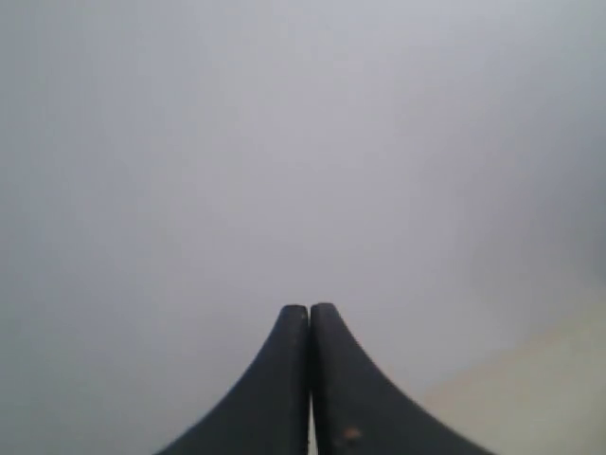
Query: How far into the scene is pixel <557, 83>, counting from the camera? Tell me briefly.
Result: Estimated at 25.8 inches.
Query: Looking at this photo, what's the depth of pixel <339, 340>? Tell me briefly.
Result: Looks like 3.8 inches.
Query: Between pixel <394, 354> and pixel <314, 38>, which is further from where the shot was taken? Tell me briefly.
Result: Pixel <394, 354> sits farther back.
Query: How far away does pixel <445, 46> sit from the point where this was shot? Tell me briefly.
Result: It's about 24.7 inches away.
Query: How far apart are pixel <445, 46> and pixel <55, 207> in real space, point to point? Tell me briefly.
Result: Looks like 21.5 inches.
